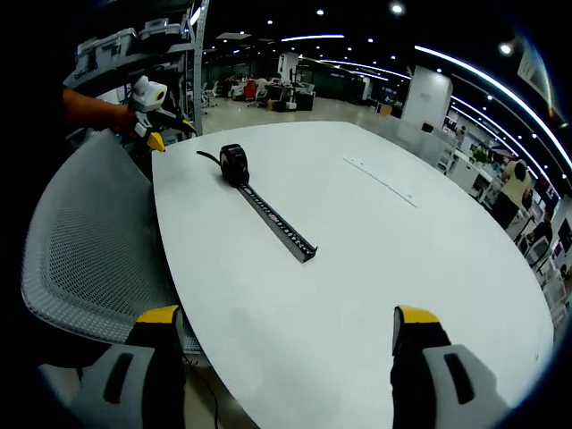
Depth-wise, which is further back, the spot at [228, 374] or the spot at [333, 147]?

The spot at [333, 147].

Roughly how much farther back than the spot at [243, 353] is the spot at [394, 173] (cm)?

41.1 centimetres.

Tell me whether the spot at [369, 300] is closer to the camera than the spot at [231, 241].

Yes.

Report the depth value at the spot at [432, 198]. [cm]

51.6 centimetres.

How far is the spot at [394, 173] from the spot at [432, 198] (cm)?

16.8 centimetres.

